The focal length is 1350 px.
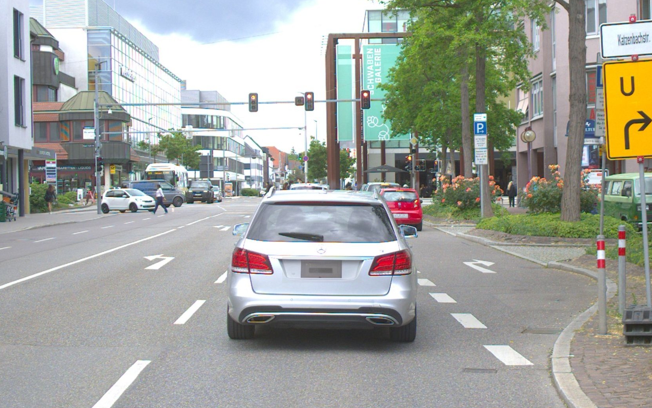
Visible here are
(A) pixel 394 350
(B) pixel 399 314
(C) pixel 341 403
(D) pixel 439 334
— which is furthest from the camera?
(D) pixel 439 334

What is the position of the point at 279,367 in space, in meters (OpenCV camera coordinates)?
(-0.40, 1.40, 11.63)

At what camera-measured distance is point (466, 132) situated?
211 ft

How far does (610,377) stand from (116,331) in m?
5.52

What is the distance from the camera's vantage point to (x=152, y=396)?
9.80 meters

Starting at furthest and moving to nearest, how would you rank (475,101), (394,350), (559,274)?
(475,101)
(559,274)
(394,350)

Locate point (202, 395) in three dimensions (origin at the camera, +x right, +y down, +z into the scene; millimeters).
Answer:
(-895, 1384, 9797)

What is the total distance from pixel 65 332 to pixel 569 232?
73.3ft

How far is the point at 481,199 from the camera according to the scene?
53.5m

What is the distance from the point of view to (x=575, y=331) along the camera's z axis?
48.1 feet

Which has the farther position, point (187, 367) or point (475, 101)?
point (475, 101)

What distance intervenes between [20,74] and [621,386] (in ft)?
180

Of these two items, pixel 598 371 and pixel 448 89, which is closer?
pixel 598 371

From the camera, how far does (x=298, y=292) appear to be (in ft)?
39.4

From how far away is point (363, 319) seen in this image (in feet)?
39.0

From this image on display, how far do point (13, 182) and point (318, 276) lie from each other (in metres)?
51.1

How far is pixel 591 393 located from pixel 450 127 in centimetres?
5052

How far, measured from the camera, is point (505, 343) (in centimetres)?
1346

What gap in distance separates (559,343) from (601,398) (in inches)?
154

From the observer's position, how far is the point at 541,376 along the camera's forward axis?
11.2 metres

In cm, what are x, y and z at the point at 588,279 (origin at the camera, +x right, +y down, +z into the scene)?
(429, 122, 2205)

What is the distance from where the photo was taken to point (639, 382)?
10.4 meters

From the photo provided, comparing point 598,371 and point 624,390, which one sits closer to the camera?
point 624,390
